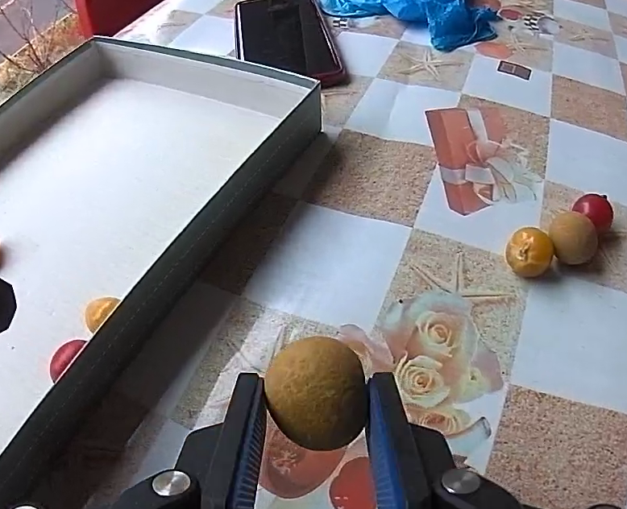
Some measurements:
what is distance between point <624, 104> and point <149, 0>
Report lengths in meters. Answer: Estimated: 0.938 m.
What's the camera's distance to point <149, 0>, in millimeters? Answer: It's roughly 912 mm from the lens.
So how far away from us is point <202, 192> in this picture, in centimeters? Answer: 26.8 cm from the camera.
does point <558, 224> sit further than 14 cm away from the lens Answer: yes
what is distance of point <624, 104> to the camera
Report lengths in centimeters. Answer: Around 31.2 cm.
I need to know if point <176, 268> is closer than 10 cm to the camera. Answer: no
